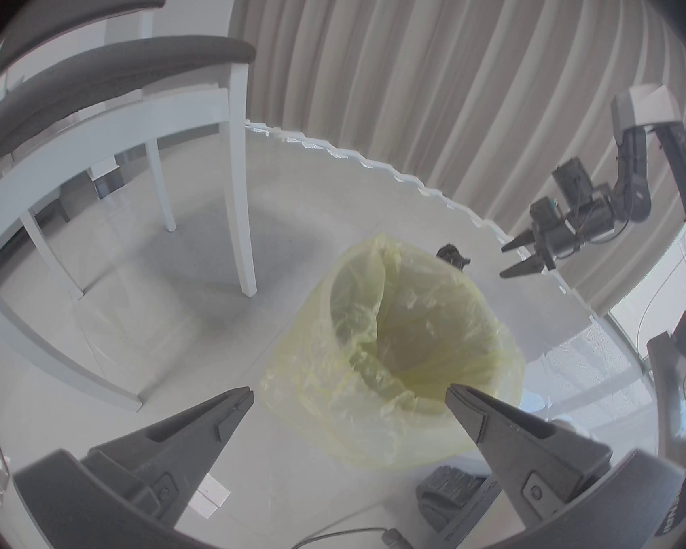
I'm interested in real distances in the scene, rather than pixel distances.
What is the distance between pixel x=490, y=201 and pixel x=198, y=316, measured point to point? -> 55.8 in.
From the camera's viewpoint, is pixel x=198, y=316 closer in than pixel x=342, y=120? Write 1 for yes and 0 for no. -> 1
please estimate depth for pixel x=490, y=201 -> 40.3 in.
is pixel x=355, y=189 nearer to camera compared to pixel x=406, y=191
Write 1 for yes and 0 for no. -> 1
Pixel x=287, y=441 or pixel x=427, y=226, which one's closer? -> Pixel x=287, y=441.
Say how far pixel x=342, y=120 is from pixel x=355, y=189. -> 24.2 in.
